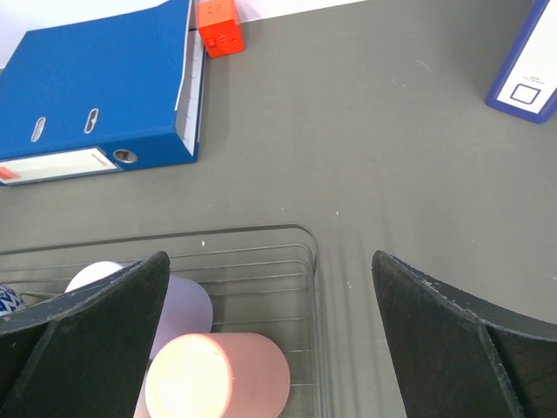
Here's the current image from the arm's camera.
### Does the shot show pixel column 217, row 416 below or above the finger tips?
In the shot, pixel column 217, row 416 is below the finger tips.

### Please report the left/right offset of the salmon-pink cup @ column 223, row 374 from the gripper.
The lateral shift required before the jaws line up with the salmon-pink cup @ column 223, row 374 is 31 millimeters to the left.

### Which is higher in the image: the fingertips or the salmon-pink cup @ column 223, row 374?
In the image, the fingertips appear higher than the salmon-pink cup @ column 223, row 374.

